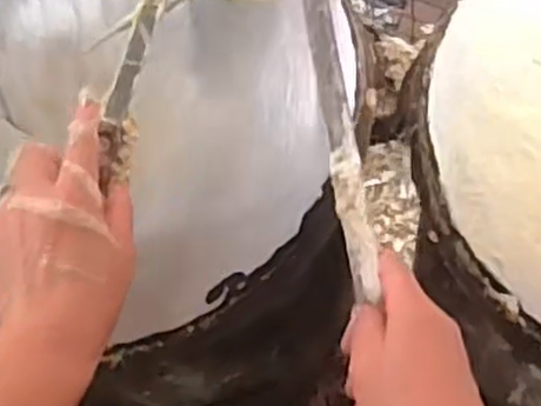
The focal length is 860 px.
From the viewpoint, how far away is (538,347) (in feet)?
1.707

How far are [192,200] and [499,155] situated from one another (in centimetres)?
20.5

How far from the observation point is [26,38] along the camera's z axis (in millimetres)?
608

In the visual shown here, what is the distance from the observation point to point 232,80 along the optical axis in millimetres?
601

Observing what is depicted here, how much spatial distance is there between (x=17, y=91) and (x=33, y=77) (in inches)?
0.57

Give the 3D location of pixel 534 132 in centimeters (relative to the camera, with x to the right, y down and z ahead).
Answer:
(17.6, -4.7, 55.6)

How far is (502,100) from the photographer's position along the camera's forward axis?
567mm

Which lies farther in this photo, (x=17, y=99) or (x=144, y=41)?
(x=17, y=99)

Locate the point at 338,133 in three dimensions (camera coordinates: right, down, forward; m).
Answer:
(0.044, -0.045, 0.553)

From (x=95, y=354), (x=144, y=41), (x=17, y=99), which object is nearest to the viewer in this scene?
(x=95, y=354)

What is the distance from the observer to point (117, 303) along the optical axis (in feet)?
1.516

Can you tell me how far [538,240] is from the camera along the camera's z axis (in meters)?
0.531

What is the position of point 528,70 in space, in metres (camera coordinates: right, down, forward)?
(0.177, -0.091, 0.572)

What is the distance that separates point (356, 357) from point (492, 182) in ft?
0.536

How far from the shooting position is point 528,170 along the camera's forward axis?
0.548 m

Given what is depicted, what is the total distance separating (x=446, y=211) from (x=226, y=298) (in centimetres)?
15.1

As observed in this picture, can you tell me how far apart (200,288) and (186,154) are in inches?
3.80

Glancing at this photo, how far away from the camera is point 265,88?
23.13 inches

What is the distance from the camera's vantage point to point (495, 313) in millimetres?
535

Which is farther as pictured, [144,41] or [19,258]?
[144,41]

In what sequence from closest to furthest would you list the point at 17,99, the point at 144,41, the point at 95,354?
the point at 95,354, the point at 144,41, the point at 17,99

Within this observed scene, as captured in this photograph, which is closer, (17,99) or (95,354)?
(95,354)

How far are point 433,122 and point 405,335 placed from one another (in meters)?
0.177
